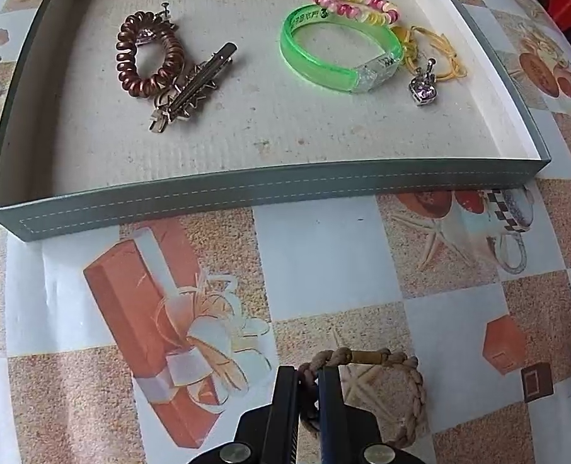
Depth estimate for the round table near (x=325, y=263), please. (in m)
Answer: 0.179
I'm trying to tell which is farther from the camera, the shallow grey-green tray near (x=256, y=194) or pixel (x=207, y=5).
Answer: pixel (x=207, y=5)
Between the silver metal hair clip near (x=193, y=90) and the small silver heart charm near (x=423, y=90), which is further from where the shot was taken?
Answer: small silver heart charm
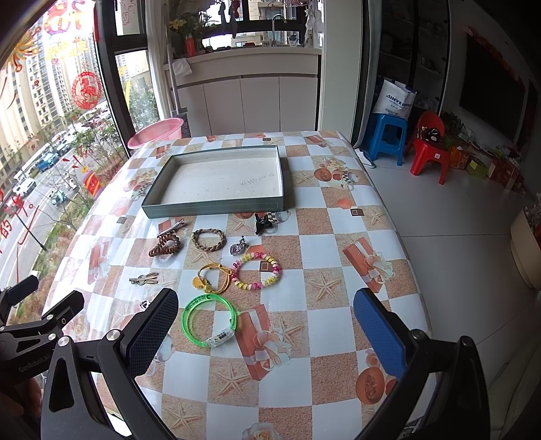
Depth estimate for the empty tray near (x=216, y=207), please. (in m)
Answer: 0.379
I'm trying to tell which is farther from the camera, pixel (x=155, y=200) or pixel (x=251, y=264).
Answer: pixel (x=155, y=200)
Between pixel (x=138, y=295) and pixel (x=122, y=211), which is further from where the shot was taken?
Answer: pixel (x=122, y=211)
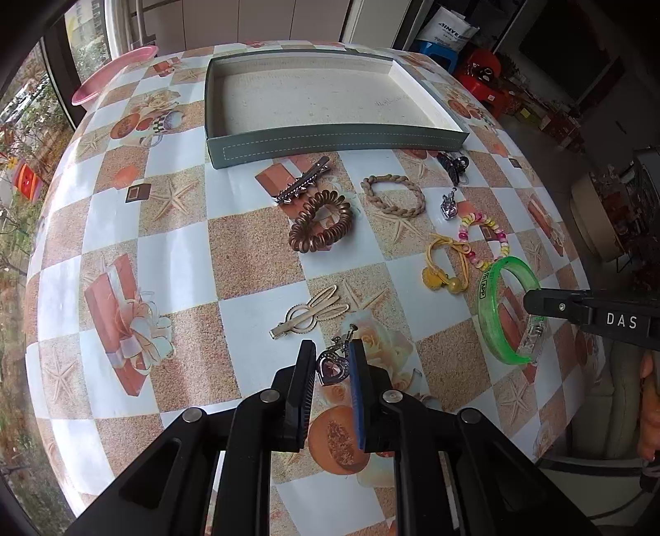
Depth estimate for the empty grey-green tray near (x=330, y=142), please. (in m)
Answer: 0.212
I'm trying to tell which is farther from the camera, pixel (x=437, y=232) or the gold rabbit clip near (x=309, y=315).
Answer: pixel (x=437, y=232)
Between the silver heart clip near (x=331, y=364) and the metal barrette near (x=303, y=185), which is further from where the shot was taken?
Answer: metal barrette
